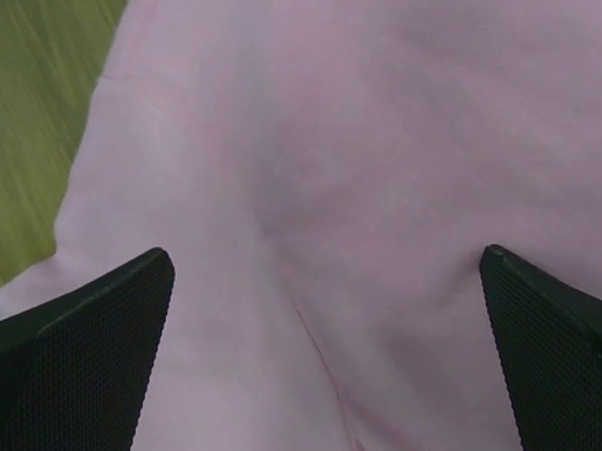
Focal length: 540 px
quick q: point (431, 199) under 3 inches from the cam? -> No.
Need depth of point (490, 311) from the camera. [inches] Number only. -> 5.6
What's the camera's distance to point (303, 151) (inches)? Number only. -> 7.4
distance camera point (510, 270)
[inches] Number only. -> 4.8
